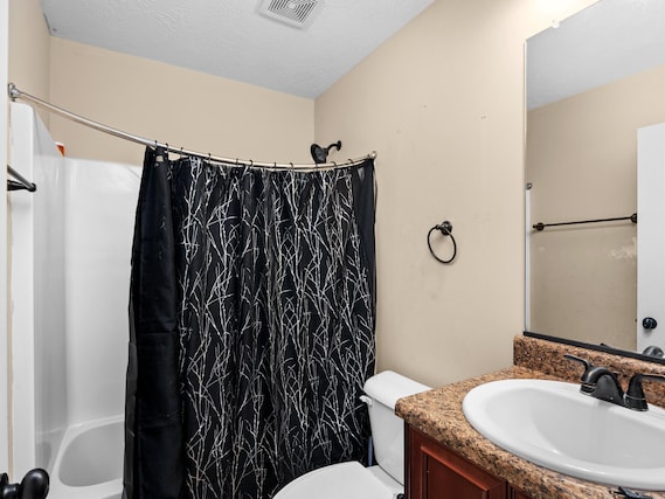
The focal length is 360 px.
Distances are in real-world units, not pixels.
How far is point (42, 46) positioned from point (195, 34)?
0.70m

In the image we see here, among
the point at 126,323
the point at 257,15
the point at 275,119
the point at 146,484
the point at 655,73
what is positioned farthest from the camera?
the point at 275,119

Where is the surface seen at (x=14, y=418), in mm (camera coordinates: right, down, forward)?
(-969, 517, 1115)

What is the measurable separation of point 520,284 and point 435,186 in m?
0.58

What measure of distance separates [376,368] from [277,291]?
75cm

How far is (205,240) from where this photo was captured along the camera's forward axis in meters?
1.58

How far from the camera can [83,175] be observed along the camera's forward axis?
1.98 meters

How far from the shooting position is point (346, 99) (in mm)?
2285

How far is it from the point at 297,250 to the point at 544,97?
123 cm

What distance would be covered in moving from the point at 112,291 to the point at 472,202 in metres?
1.97

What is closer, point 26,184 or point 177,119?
point 26,184

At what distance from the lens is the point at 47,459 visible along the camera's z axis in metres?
1.43

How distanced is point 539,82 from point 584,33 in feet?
0.58

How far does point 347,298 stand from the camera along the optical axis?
1926 millimetres

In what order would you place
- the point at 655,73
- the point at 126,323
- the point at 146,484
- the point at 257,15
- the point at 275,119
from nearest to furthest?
the point at 655,73
the point at 146,484
the point at 257,15
the point at 126,323
the point at 275,119

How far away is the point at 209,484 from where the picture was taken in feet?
5.08

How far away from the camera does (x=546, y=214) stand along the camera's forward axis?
1.21m

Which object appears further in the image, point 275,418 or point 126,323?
point 126,323

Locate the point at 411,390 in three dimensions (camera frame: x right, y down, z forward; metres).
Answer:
(0.35, 0.63, 1.57)

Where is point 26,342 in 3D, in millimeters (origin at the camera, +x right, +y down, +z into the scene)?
(-984, 301, 1175)

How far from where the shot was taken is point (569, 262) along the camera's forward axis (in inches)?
46.2

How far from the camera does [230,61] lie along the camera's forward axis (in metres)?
2.16

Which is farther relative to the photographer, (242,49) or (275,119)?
(275,119)
